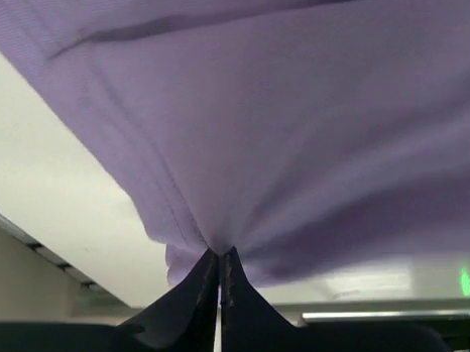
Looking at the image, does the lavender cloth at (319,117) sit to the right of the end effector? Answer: yes
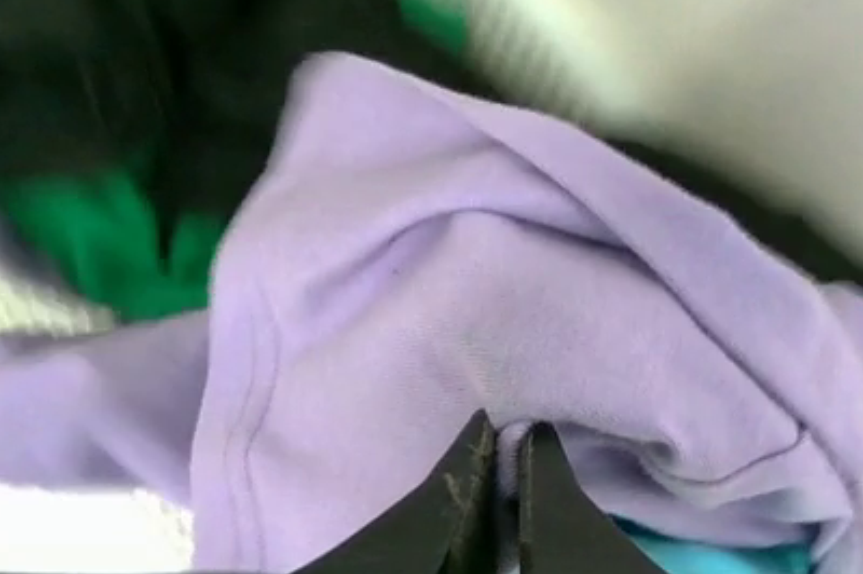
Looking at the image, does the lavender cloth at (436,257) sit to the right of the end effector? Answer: no
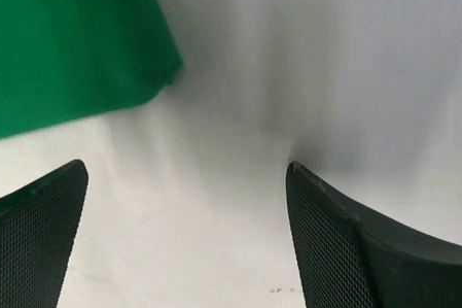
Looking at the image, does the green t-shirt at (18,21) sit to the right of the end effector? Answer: no
